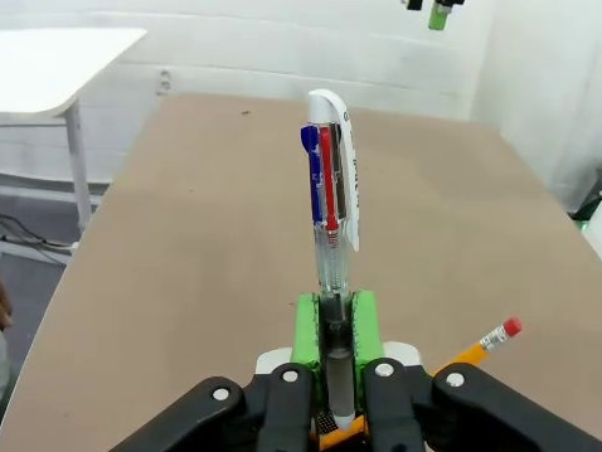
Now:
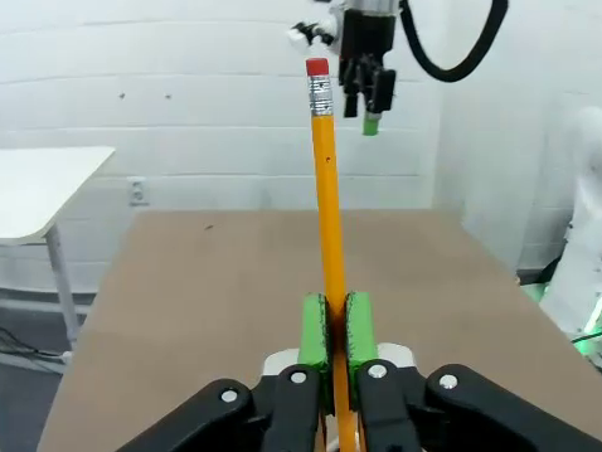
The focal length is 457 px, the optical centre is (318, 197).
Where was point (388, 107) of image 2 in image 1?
[461, 1]
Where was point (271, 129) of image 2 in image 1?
[310, 28]
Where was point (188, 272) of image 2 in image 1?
[219, 156]
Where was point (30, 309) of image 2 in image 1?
[44, 197]
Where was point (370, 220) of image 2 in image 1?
[416, 126]
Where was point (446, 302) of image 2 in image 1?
[494, 220]
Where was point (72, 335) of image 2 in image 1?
[83, 224]
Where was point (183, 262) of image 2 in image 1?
[214, 145]
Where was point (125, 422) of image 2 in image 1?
[136, 316]
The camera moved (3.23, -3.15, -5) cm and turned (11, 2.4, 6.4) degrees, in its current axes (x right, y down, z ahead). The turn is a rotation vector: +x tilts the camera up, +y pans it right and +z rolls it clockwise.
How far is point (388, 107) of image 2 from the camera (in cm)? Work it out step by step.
Same point in image 1: (461, 1)
Lens distortion: too large to triangulate
Depth ≈ 58.7 cm
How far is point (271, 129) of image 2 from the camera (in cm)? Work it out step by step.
Same point in image 1: (310, 28)
Lens distortion: too large to triangulate
Depth ≈ 171.8 cm
